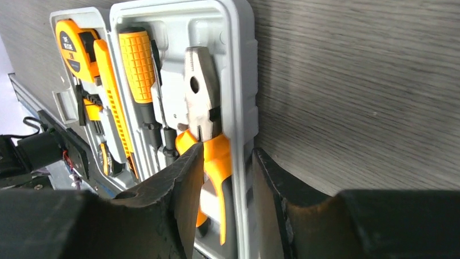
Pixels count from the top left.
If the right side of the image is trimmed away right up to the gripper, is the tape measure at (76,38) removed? No
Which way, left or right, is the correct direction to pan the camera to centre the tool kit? Left
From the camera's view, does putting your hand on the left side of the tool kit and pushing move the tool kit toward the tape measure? No
